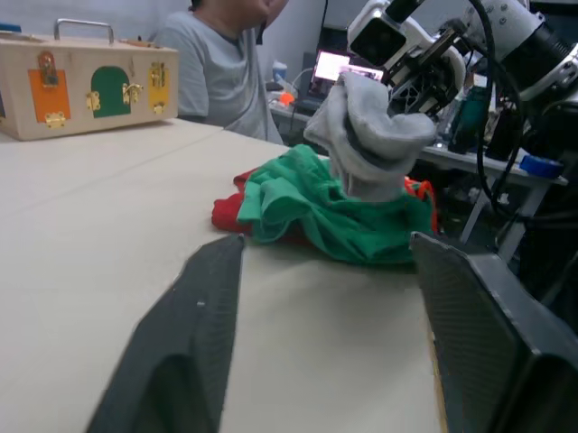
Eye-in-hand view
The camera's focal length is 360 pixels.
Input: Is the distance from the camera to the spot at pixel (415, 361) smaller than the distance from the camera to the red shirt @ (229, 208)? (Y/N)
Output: Y
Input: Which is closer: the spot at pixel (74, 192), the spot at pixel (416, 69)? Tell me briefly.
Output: Pretty sure it's the spot at pixel (416, 69).
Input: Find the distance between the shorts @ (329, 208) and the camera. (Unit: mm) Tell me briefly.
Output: I'd estimate 355 mm.
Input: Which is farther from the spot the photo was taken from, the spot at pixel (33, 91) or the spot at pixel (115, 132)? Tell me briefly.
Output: The spot at pixel (115, 132) sits farther back.
